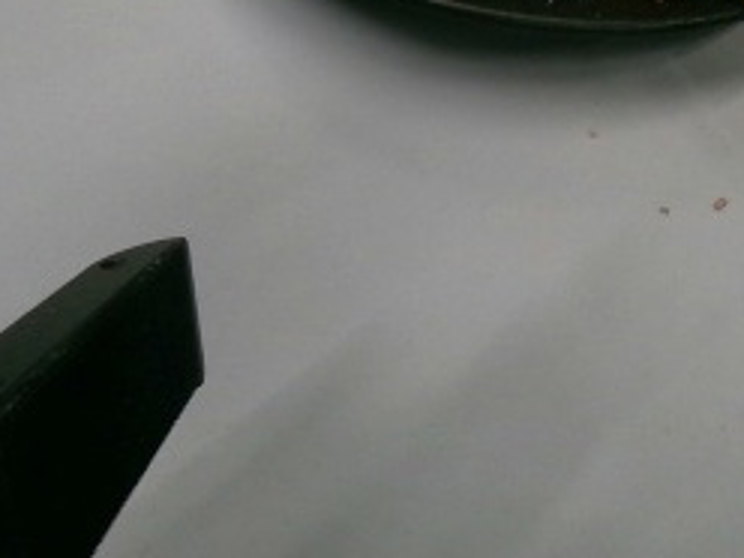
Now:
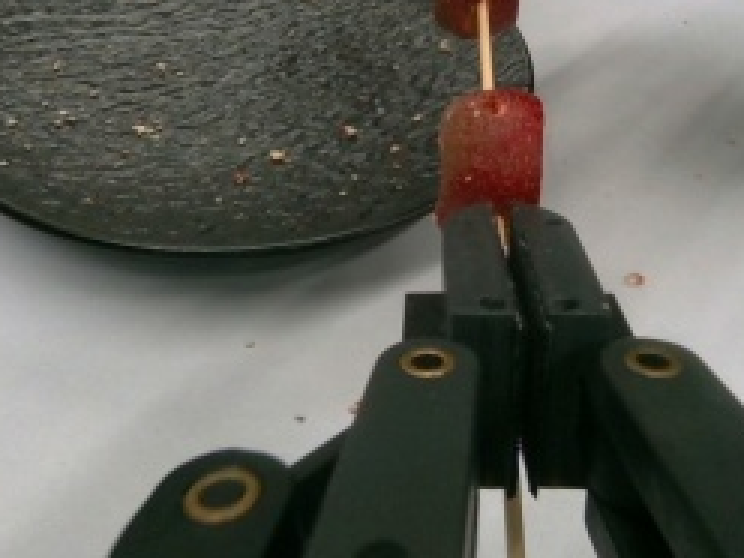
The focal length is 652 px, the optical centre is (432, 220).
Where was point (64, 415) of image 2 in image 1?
[421, 188]
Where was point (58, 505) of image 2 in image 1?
[439, 272]
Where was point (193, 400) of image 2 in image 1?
[548, 184]
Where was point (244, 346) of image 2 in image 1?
[586, 136]
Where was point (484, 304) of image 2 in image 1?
on the gripper
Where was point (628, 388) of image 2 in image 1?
on the gripper
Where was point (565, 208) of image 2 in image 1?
out of view
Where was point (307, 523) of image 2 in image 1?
on the gripper
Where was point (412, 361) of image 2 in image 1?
on the gripper
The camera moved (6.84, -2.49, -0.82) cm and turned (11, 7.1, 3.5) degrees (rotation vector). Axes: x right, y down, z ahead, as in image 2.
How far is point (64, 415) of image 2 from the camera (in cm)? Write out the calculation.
Same point in image 1: (421, 188)
Lens distortion: small
Corrected for the turn = (421, 188) rotated by (-11, -7.1, -3.5) degrees = (341, 318)
Parallax in x = 341 - 64 = 277 px
Pixels from centre = 341 - 432 = -91 px
Depth = (focal length · move right - pixels from centre · move ahead) / parallax = (652 · 6.84 - (-91) · (-0.82)) / 277 = (4459.68 - 74.62) / 277 = 4385.06 / 277 = 15.8 cm
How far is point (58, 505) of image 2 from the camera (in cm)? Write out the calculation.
Same point in image 1: (439, 272)
Lens distortion: small
Corrected for the turn = (439, 272) rotated by (-11, -7.1, -3.5) degrees = (364, 404)
Parallax in x = 364 - 58 = 306 px
Pixels from centre = 364 - 432 = -68 px
Depth = (focal length · move right - pixels from centre · move ahead) / parallax = (652 · 6.84 - (-68) · (-0.82)) / 306 = (4459.68 - 55.76) / 306 = 4403.92 / 306 = 14.4 cm
